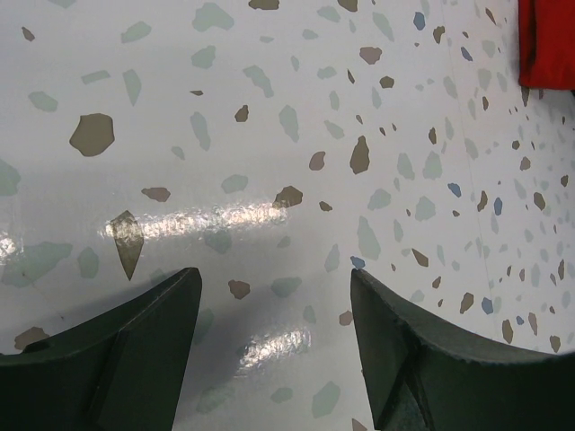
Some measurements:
- The red cloth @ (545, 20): still ahead of the fingertips after they advance 0.44 metres in the direction they face?
- No
- Tell me the sideways offset of the red cloth relative to the end effector. Answer in a sentence.
- Lining my fingers up with the red cloth takes a sideways move of 0.244 metres right.
